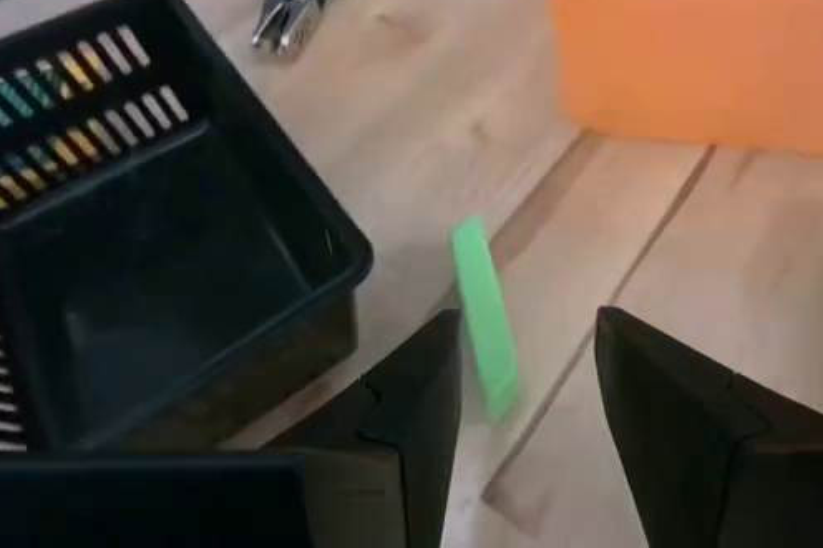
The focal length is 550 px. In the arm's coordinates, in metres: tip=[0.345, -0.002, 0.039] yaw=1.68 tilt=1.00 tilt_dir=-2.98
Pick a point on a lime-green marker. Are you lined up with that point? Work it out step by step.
Lime-green marker: pixel (486, 336)
Spot straight below the gripper: (543, 423)
Gap right in the picture ≈ -0.014 m
Gap up in the picture ≈ 0.016 m
Picture right, in the arm's axes = (cos(yaw), sin(yaw)) = (cos(1.68), sin(1.68)) = (-0.109, 0.994)
Picture up, in the arm's axes = (-sin(yaw), cos(yaw)) = (-0.994, -0.109)
Move = gap right × picture right + gap up × picture up = -0.014 × (-0.109, 0.994) + 0.016 × (-0.994, -0.109) = (-0.014, -0.016) m
Goal = tip + move = (0.345, -0.002) + (-0.014, -0.016) = (0.331, -0.018) m
Distance to move = √((-0.014)² + (-0.016)²) = 0.021 m
Lined up (within 0.02 m)? 0.021 ≥ 0.02, so no
